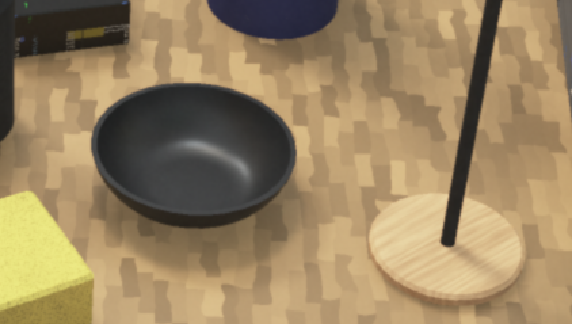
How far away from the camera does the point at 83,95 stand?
104.1 cm

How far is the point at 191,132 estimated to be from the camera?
3.316ft

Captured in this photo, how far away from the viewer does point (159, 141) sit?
100.5 centimetres

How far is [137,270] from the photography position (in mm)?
942

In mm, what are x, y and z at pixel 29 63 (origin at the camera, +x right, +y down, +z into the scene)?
(-140, -54, 1058)

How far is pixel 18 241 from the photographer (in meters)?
0.893

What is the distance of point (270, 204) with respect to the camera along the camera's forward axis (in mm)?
987

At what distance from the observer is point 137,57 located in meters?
1.071

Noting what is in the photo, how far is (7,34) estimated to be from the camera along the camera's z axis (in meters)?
0.959
